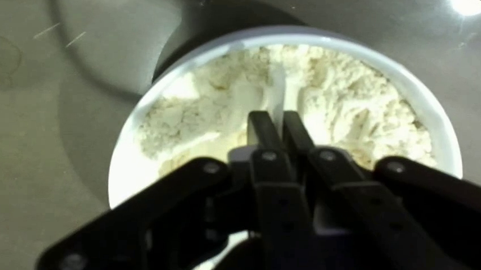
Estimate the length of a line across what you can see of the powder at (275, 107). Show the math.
Actual span ≈ 11.5 cm
Edge pixels: (147, 112), (407, 103)
Span in pixels = √((407 - 147)² + (112 - 103)²) = 260 px
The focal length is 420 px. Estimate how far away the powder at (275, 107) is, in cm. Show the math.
Depth = focal length · actual span / span in pixels = 420 · 11.5 / 260 = 18.6 cm
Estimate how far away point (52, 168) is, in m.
0.28
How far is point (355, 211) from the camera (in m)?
0.10
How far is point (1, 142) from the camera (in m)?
0.27
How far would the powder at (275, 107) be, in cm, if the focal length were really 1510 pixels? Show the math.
Depth = focal length · actual span / span in pixels = 1510 · 11.5 / 260 = 66.8 cm
